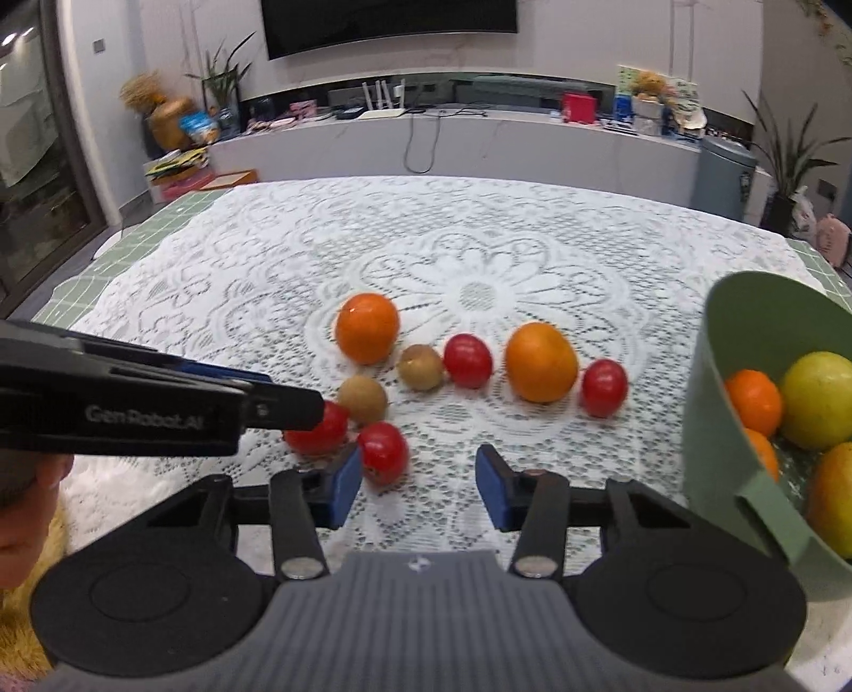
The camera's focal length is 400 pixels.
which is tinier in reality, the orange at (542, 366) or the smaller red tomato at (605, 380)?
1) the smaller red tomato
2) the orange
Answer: 1
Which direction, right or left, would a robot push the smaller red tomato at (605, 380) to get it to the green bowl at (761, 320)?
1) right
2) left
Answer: 1
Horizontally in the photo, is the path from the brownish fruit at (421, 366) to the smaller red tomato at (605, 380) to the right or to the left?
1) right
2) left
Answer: 1
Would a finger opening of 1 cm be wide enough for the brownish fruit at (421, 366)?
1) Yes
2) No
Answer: 2
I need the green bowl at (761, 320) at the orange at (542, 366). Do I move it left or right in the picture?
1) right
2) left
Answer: 2
